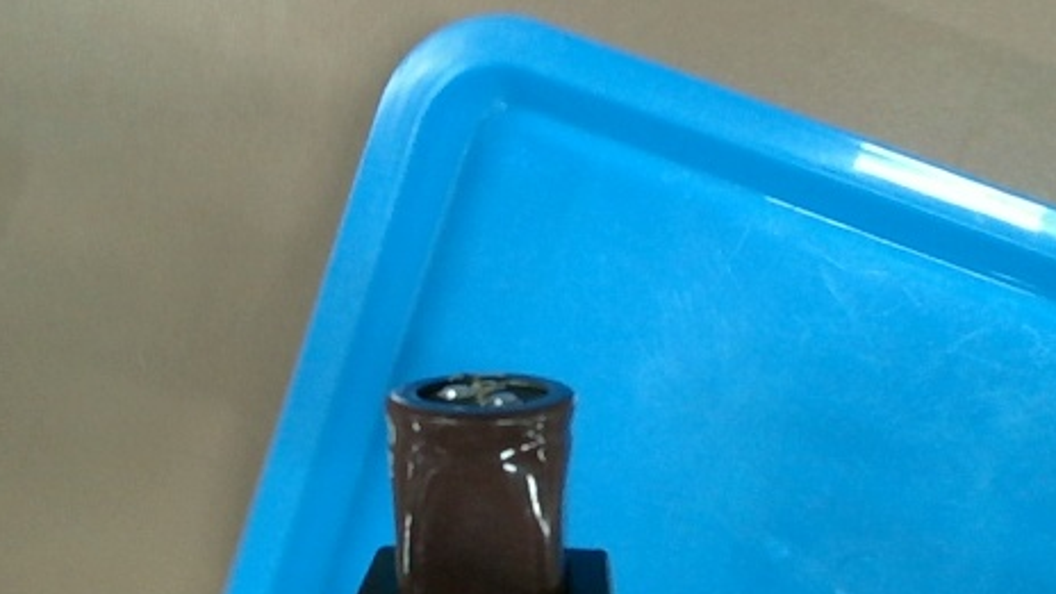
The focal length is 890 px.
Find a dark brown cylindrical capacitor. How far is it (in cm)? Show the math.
Location: (481, 572)
Edge pixels: (399, 587), (565, 587)
Span in the image = 565 - 399 = 166 px
Real span ≈ 2.5 cm
Distance = focal length * real span / span in the image = 890 * 2.5 / 166 = 13.4 cm
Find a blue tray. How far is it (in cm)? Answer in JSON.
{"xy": [495, 67], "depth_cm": 25.4}
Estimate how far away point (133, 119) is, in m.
0.295
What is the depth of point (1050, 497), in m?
0.284
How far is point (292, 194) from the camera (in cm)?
29.4
